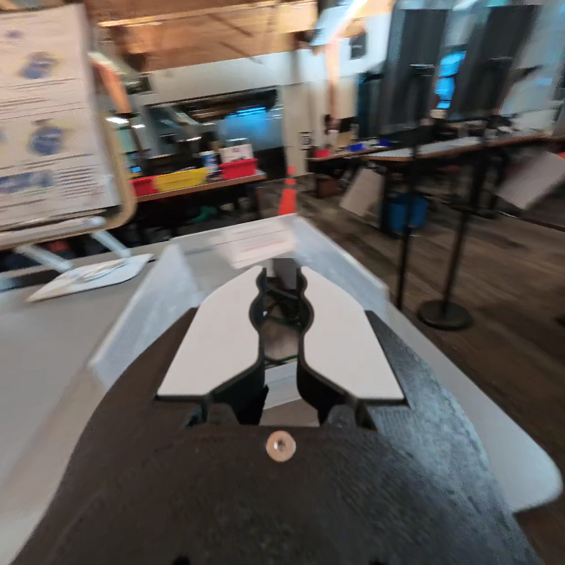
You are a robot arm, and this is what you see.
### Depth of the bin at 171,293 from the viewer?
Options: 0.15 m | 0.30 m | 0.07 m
0.30 m

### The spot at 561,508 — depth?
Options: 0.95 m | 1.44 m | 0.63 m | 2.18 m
0.63 m

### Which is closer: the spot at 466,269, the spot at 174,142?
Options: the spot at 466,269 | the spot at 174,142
the spot at 466,269

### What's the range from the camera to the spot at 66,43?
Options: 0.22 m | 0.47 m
0.47 m

